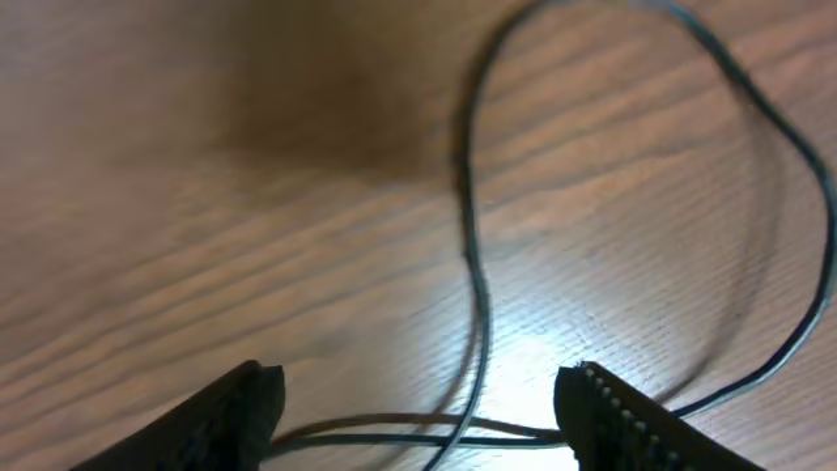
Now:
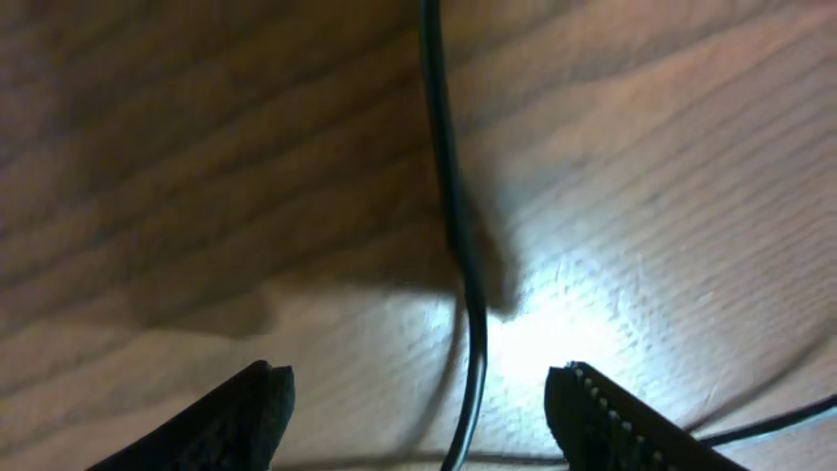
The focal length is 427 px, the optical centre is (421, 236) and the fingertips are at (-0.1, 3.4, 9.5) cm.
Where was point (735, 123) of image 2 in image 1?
[633, 215]
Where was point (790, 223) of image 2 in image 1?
[676, 275]
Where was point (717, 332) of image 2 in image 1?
[641, 344]
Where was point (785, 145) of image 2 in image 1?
[664, 229]
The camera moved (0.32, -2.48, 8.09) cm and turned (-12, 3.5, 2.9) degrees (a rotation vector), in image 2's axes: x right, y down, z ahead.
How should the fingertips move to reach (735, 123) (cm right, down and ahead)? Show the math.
Same point in image 1: (633, 215)
Lens distortion: small
Corrected for the turn = (633, 215) rotated by (12, -3.5, -2.9) degrees = (604, 115)
Disparity in x = 604 - 735 = -131 px
Pixels from centre = 604 - 421 = 183 px
Depth = (focal length * move right - pixels from centre * move ahead) / disparity = (427 * 0.32 - 183 * 8.09) / (-131) = (136.64 - 1480.47) / (-131) = -1343.83 / (-131) = 10.3 cm
Right of the camera = (x - centre x) * depth / focal length = (735 - 421) * 10.3 / 427 = 7.6 cm
Down from the camera = (y - centre y) * depth / focal length = (123 - 236) * 10.3 / 427 = -2.7 cm
From the fingertips = (right, down, depth) - fingertips = (7.6, -2.7, 10.3) - (-0.1, 3.4, 9.5) = (7.7, -6.1, 0.8) cm
Between the fingers? no
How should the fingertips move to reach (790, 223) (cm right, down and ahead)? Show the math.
Same point in image 1: (676, 275)
Lens distortion: small
Corrected for the turn = (676, 275) rotated by (12, -3.5, -2.9) degrees = (642, 173)
Disparity in x = 642 - 790 = -148 px
Pixels from centre = 642 - 421 = 221 px
Depth = (focal length * move right - pixels from centre * move ahead) / disparity = (427 * 0.32 - 221 * 8.09) / (-148) = (136.64 - 1787.89) / (-148) = -1651.25 / (-148) = 11.2 cm
Right of the camera = (x - centre x) * depth / focal length = (790 - 421) * 11.2 / 427 = 9.7 cm
Down from the camera = (y - centre y) * depth / focal length = (223 - 236) * 11.2 / 427 = -0.3 cm
From the fingertips = (right, down, depth) - fingertips = (9.7, -0.3, 11.2) - (-0.1, 3.4, 9.5) = (9.8, -3.7, 1.7) cm
Between the fingers? no
